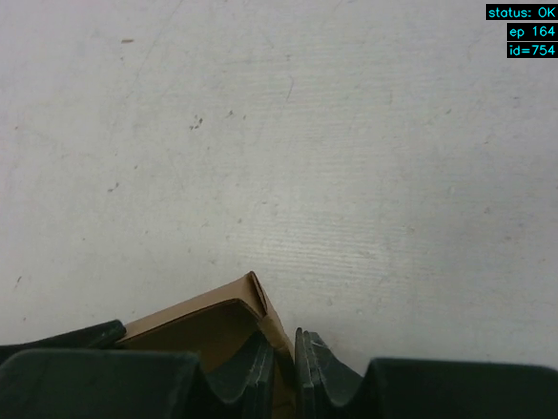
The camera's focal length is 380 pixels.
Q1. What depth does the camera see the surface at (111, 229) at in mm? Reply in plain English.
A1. It's 266mm away.

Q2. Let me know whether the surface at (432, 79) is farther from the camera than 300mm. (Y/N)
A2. N

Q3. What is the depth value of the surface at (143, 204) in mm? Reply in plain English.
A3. 263mm or so.

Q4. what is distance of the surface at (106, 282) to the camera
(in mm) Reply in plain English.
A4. Around 257mm.

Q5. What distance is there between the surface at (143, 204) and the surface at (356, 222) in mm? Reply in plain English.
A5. Roughly 147mm in a straight line.

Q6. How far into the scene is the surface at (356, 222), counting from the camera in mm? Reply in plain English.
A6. Somewhere near 219mm.

